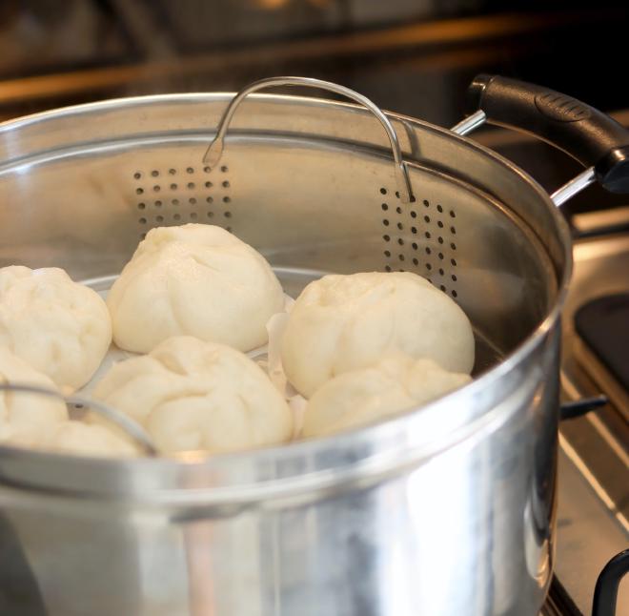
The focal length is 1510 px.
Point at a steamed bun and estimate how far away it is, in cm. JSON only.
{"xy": [198, 397], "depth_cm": 65.7}
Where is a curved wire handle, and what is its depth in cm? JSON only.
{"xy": [321, 85], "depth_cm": 71.2}
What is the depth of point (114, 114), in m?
0.784
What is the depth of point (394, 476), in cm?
56.3
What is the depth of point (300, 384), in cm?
72.8
